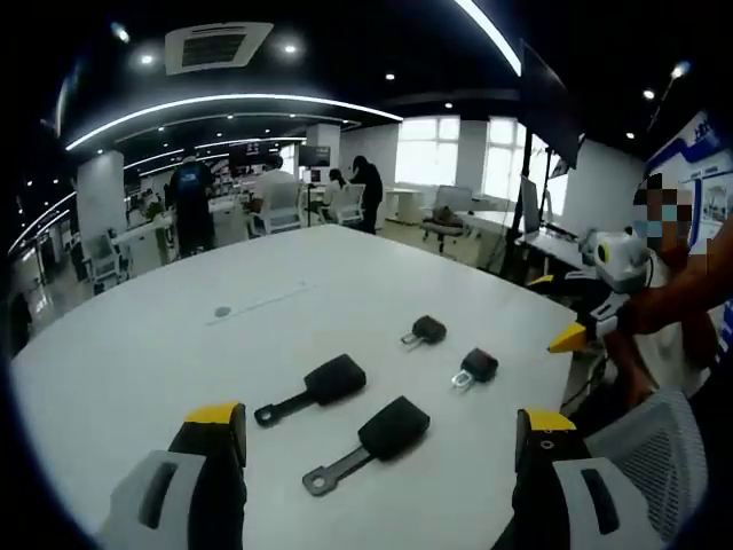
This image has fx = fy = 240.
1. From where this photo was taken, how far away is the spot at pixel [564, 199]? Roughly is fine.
Roughly 275 cm
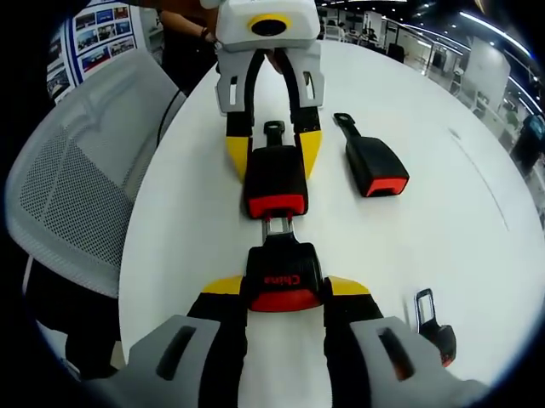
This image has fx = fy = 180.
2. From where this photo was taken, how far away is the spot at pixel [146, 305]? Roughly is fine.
Roughly 10 cm
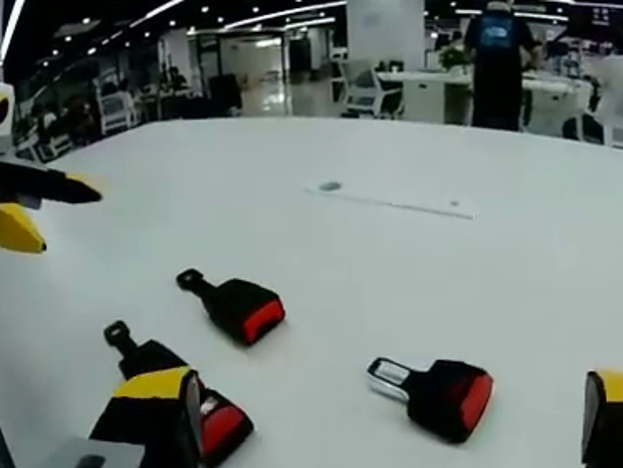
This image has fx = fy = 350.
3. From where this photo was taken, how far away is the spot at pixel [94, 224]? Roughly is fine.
Roughly 63 cm
